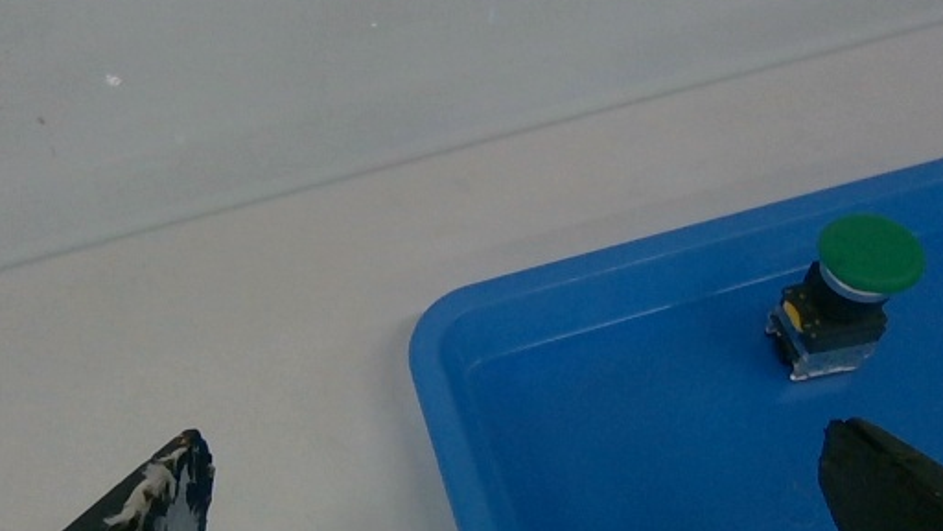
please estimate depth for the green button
around 29 cm
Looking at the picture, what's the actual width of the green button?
around 4 cm
